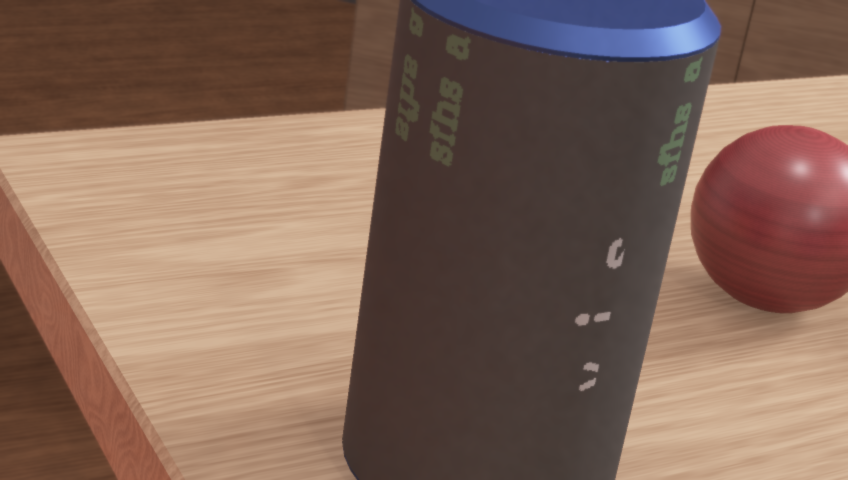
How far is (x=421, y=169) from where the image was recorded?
0.293 meters

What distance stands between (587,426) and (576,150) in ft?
0.221

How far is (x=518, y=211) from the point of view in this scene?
0.285m

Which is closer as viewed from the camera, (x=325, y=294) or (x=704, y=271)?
(x=325, y=294)

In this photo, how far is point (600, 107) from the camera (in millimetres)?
275

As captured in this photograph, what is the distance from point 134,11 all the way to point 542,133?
10.016 ft

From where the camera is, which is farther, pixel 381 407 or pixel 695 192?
pixel 695 192

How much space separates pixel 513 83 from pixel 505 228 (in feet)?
0.099

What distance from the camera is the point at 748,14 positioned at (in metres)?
1.390

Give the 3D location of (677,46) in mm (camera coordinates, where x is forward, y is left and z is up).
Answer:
(278, -49, 37)

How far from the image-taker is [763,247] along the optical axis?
1.361 feet

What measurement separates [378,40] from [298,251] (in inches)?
42.00

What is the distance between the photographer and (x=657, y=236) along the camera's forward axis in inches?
11.83

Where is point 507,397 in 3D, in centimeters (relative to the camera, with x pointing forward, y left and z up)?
(30.4, -1.7, -3.3)

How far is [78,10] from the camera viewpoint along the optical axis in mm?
3174

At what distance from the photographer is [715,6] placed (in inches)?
54.89

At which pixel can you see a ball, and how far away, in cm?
(775,219), 41.2 cm

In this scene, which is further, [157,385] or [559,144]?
[157,385]
